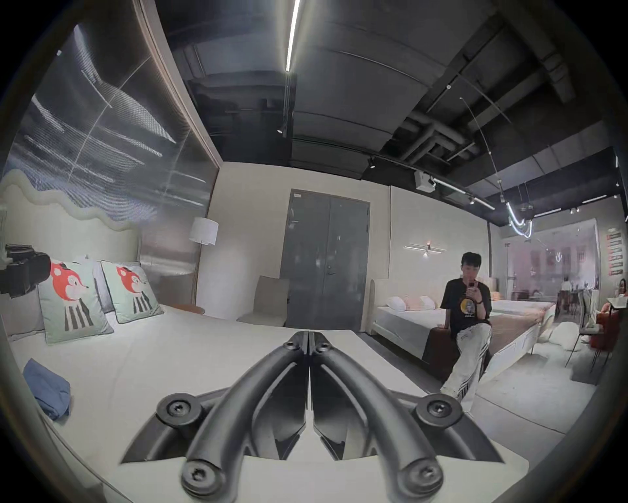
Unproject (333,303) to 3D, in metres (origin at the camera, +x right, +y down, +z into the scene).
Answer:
(0.323, 0.833, 2.967)

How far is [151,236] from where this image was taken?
144.7 centimetres

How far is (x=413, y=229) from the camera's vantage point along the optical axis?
3.31 m

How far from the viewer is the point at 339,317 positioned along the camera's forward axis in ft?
9.71

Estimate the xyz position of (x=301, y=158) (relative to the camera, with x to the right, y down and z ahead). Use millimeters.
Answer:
(-214, -1583, 2884)

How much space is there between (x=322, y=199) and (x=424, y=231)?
2173mm

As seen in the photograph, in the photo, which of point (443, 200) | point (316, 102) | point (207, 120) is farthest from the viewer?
point (443, 200)

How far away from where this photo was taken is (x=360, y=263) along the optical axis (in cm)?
310.2

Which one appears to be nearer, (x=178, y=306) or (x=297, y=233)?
(x=178, y=306)

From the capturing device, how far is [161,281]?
166.4cm

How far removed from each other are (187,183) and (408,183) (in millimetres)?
4024

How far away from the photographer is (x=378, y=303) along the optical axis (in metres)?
2.81

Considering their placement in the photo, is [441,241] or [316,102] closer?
[316,102]

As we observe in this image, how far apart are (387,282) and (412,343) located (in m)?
1.34

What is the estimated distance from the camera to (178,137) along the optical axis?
152.1 cm

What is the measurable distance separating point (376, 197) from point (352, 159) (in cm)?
91.8

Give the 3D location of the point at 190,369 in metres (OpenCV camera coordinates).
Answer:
(-0.466, 0.442, 0.507)

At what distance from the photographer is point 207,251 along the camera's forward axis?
271.6 cm

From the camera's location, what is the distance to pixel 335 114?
1807 millimetres

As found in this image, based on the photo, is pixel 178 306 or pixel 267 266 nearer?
pixel 178 306

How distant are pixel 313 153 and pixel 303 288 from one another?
2166 mm

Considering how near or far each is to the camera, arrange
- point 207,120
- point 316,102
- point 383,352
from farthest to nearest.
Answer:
point 207,120, point 383,352, point 316,102

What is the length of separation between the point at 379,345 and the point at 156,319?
2580mm
